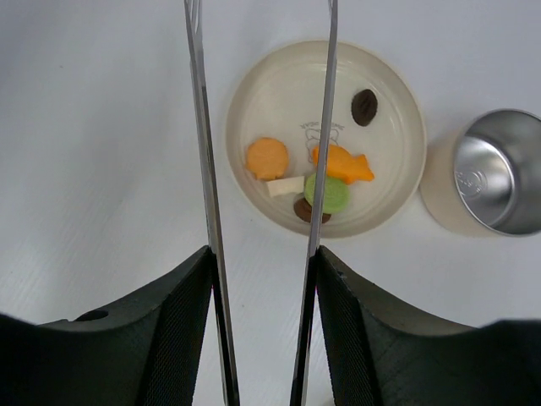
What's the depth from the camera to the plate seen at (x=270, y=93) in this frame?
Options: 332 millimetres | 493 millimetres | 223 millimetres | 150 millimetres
332 millimetres
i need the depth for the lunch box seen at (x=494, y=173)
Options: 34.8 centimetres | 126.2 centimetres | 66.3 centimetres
34.8 centimetres
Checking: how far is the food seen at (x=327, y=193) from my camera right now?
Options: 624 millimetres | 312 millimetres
312 millimetres
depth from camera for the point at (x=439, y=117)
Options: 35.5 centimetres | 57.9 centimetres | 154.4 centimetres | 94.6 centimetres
35.5 centimetres
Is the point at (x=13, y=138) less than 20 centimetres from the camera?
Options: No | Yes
No
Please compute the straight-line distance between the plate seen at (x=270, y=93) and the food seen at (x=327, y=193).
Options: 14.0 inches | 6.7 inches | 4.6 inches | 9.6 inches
4.6 inches
